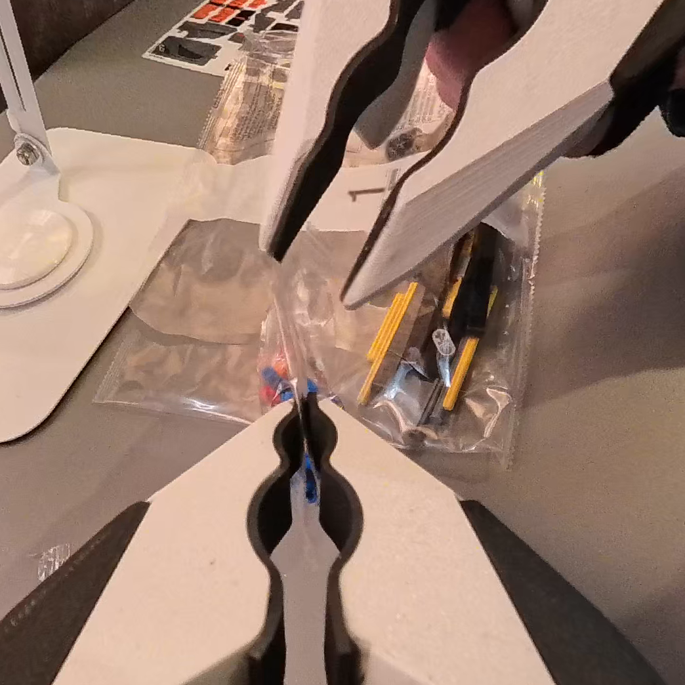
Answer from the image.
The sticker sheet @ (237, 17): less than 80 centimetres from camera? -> Yes.
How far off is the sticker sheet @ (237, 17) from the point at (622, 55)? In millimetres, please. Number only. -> 429
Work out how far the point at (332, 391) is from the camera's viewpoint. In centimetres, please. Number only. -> 24.8
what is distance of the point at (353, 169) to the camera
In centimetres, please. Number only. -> 31.2
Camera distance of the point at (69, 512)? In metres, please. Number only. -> 0.222
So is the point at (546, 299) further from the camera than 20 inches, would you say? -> No.
